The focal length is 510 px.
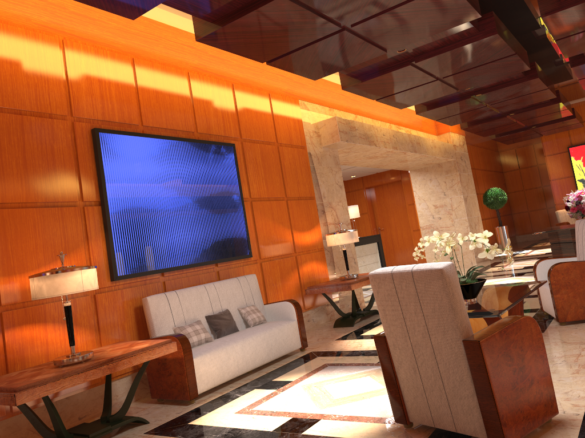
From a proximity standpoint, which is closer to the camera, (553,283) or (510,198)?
(553,283)

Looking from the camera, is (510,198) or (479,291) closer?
(479,291)

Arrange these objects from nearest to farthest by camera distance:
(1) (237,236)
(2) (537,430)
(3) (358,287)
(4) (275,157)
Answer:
(2) (537,430), (1) (237,236), (3) (358,287), (4) (275,157)

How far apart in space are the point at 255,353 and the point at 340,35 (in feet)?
11.1

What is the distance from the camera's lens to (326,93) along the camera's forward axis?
8859 millimetres

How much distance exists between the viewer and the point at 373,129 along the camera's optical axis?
9356mm

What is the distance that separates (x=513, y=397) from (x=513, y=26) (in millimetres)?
7425

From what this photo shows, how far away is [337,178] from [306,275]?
210 centimetres

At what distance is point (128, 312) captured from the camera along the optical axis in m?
4.76

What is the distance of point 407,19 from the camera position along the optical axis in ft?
17.0

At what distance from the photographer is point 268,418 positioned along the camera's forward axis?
359cm

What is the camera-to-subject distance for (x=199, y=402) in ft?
14.1

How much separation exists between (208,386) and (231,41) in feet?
10.7

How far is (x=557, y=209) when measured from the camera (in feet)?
52.9

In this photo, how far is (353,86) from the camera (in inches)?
285

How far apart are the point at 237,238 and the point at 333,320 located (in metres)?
2.35

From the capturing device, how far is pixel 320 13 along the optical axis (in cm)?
480

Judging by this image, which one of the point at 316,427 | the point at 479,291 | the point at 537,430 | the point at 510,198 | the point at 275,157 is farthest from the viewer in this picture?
the point at 510,198

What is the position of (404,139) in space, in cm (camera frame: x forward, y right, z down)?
(1056, 234, -124)

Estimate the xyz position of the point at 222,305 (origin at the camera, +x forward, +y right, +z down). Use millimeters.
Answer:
(5345, -739, 1128)

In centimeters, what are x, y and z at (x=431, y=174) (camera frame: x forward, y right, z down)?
(1364, 375, -65)

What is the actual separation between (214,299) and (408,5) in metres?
3.53

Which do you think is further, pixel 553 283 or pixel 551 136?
pixel 551 136
